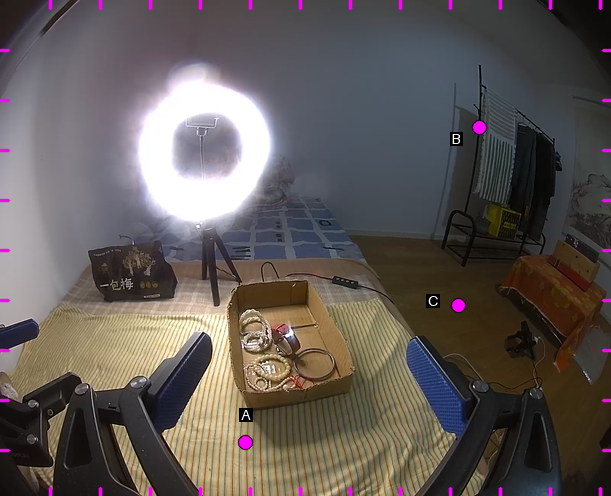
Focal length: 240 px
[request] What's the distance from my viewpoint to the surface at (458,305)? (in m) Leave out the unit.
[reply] 1.127
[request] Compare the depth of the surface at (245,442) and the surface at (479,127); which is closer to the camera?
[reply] surface at (245,442)
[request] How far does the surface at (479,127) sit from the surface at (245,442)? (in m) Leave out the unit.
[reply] 2.124
